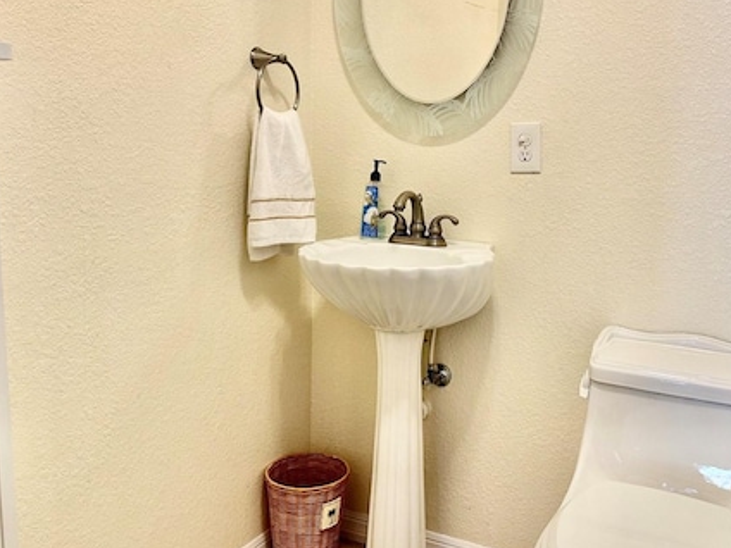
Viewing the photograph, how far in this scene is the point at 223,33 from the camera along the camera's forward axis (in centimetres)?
175

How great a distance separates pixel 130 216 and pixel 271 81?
1.90ft

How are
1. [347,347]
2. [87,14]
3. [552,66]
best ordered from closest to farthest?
[87,14] < [552,66] < [347,347]

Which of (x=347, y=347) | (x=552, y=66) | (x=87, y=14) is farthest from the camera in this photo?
(x=347, y=347)

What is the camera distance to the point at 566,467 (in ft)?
6.16

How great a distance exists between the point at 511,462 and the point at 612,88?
3.32 ft

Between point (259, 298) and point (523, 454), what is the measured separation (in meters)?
0.82

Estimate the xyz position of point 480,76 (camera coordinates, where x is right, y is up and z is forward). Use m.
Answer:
(0.30, 0.51, 1.84)

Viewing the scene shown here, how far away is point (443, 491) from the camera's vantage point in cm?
208

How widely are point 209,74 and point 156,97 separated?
0.58ft

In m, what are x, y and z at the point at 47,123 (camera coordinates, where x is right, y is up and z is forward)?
(-0.59, 0.28, 1.40)

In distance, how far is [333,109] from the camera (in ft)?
6.78

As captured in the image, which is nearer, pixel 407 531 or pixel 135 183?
pixel 135 183

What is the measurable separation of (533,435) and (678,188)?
742 mm

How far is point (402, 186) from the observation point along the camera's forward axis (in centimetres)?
200

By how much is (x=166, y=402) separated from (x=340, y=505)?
0.60m

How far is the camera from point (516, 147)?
1.80m

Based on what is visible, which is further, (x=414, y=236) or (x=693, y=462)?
(x=414, y=236)

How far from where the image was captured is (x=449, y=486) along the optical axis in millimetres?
2068

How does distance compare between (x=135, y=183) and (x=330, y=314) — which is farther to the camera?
(x=330, y=314)

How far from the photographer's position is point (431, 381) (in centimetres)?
201

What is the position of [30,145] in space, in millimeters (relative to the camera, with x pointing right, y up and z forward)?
(-606, 236, 1373)

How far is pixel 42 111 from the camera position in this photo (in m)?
1.39
